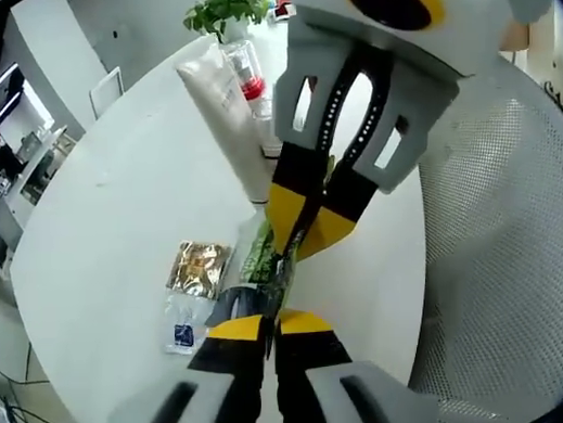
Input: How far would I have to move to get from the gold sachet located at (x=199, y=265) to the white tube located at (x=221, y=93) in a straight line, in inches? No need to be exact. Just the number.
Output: 7
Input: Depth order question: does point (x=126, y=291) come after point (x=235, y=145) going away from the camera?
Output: Yes
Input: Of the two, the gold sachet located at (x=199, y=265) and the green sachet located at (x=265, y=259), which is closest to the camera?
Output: green sachet
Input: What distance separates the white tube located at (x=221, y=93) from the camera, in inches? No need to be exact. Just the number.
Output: 5
